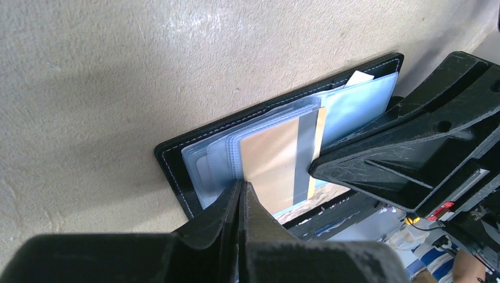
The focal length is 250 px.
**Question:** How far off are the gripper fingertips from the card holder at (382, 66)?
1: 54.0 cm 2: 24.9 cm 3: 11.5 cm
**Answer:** 3

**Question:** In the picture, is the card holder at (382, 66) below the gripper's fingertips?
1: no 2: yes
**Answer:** 1

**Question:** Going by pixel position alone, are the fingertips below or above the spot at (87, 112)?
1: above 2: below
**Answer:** 2

